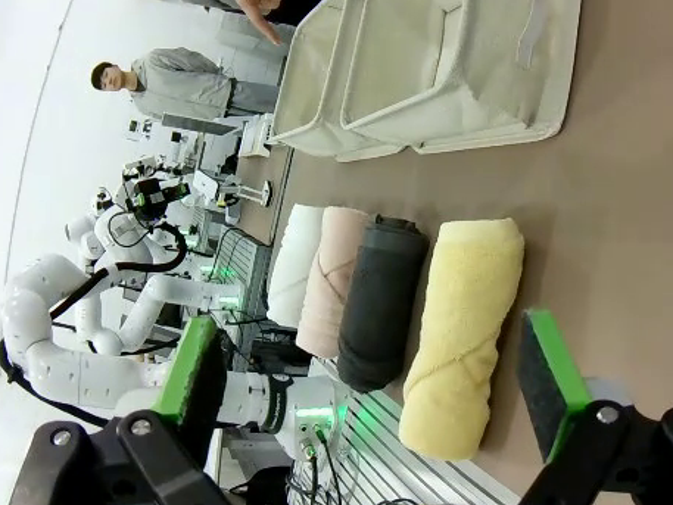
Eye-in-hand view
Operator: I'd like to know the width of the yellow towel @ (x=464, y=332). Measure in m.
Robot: 0.070 metres
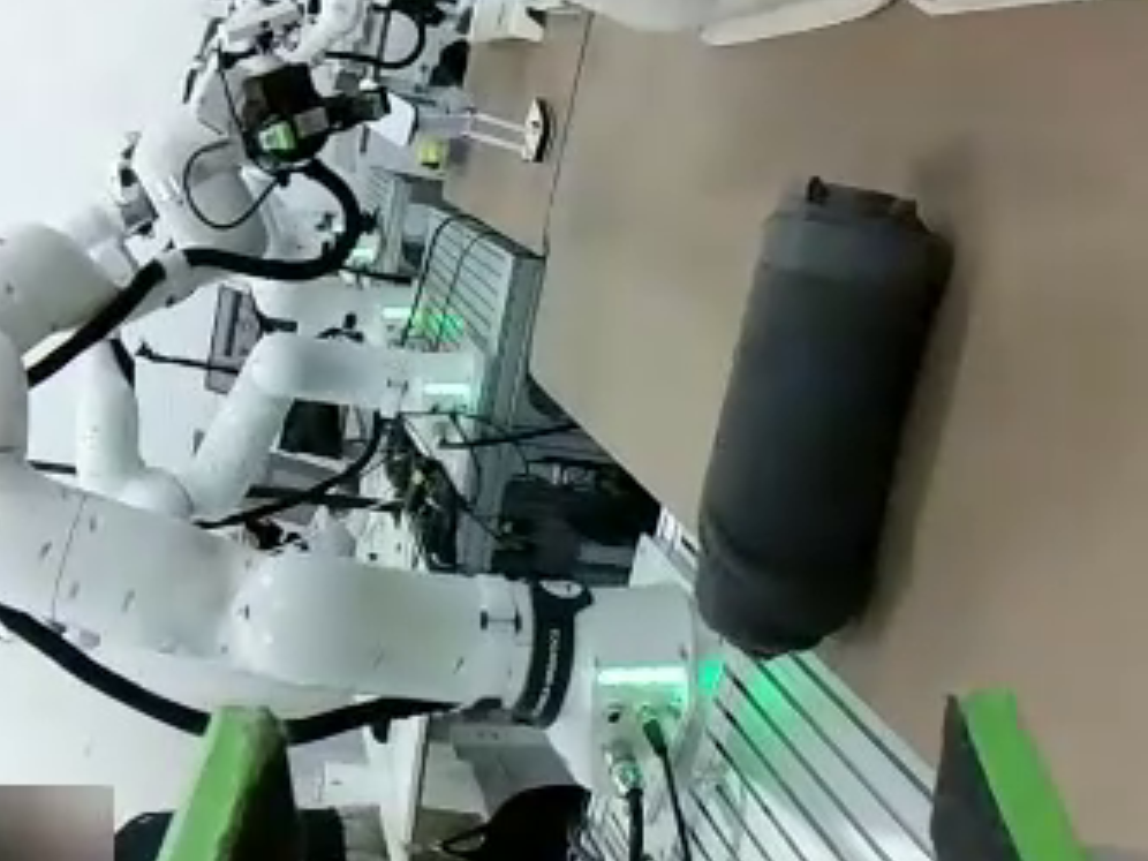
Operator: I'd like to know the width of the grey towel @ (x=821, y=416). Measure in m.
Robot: 0.080 metres
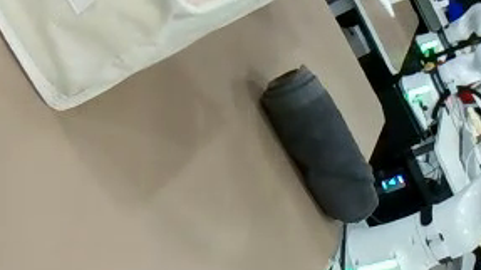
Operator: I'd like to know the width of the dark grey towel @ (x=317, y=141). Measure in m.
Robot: 0.080 metres
